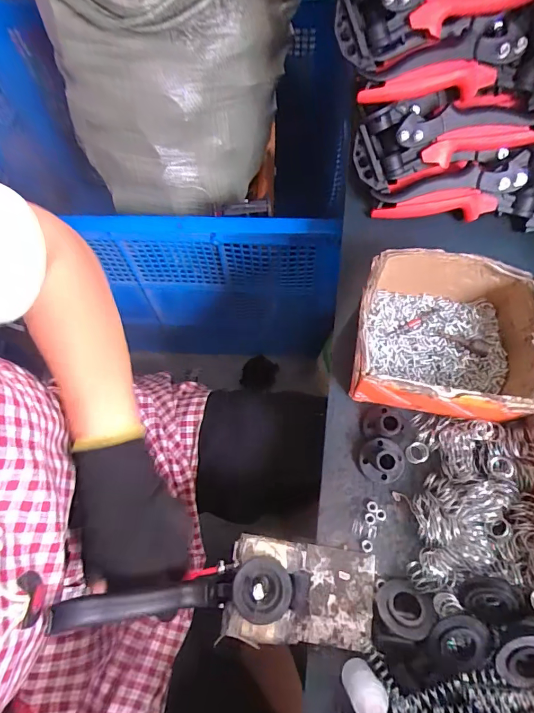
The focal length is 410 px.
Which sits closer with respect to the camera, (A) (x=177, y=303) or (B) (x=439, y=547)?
(B) (x=439, y=547)

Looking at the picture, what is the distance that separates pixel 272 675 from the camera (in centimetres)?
54.7

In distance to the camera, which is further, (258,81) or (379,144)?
(258,81)

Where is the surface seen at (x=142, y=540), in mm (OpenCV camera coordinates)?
(-100, 149, 329)

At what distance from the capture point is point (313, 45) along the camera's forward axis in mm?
846

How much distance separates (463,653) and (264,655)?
341 mm

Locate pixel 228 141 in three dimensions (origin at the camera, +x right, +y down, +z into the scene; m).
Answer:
(-0.063, -0.349, 0.663)

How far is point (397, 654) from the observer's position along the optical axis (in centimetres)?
33.3

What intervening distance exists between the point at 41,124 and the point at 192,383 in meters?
0.921

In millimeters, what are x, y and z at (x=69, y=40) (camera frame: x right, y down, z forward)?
(-280, -446, 576)

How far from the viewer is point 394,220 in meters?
0.501

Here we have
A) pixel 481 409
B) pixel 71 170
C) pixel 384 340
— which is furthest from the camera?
pixel 71 170

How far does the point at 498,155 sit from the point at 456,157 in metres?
0.047

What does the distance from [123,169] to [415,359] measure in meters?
0.555

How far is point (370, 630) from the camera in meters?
0.346

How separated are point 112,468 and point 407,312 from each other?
1.081ft

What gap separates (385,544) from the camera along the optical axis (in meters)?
0.375

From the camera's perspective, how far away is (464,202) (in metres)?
0.477

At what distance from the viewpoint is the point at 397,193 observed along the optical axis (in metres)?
0.488

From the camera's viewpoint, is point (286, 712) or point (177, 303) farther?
point (177, 303)

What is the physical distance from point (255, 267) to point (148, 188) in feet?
0.715

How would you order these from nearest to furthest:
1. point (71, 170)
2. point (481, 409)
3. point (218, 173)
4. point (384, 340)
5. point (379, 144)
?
point (481, 409), point (384, 340), point (379, 144), point (218, 173), point (71, 170)

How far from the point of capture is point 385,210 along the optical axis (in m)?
0.493
